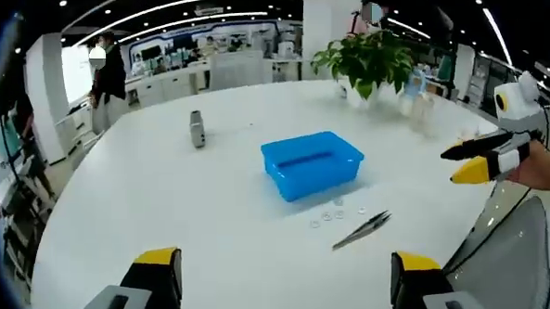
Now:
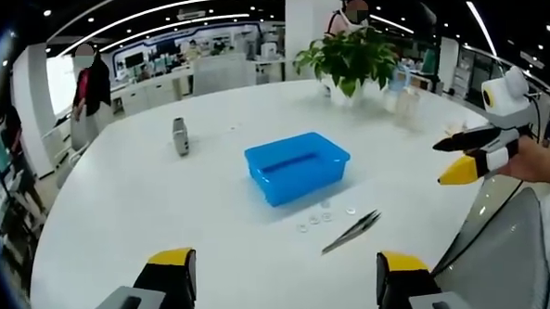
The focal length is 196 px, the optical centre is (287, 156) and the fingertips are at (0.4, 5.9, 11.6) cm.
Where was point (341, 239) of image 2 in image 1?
[352, 237]
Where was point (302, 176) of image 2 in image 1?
[317, 173]
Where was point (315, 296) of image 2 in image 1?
[325, 290]
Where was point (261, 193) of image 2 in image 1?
[275, 188]
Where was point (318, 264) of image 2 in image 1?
[329, 261]
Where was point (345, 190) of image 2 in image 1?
[358, 190]
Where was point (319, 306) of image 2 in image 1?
[328, 301]
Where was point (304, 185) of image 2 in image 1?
[318, 182]
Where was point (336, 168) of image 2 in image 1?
[350, 167]
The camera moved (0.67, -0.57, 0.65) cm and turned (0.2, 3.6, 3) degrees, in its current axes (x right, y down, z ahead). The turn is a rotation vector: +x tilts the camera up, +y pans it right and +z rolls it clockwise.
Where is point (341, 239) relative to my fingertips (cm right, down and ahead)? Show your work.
Match in image 1: (352, 237)
Lens distortion: small
Without the rotation = (352, 237) rotated by (-0.2, -3.6, -3) degrees = (343, 233)
Shift in y = 233 - 239 = -6 px, too small to triangulate
Estimated depth ≈ 26.3 cm
Right of the camera ≈ 7.9 cm
Down from the camera ≈ 12.3 cm
Offset = (right, down, depth) - fingertips = (7.9, 12.3, 26.3) - (0.4, 5.9, 11.6) = (7.5, 6.4, 14.7) cm
Between the fingers? no
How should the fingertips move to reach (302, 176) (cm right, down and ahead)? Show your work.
Match in image 1: (317, 173)
Lens distortion: small
Without the rotation = (317, 173) rotated by (-0.2, -3.6, -3) degrees = (305, 172)
Shift in y = 172 - 176 = -4 px, too small to triangulate
Estimated depth ≈ 31.9 cm
Right of the camera = (x - centre x) · depth / focal length = (302 - 287) · 31.9 / 196 = 2.4 cm
Down from the camera = (y - centre y) · depth / focal length = (176 - 156) · 31.9 / 196 = 3.3 cm
Offset = (right, down, depth) - fingertips = (2.4, 3.3, 31.9) - (0.4, 5.9, 11.6) = (2.0, -2.6, 20.3) cm
Between the fingers? no
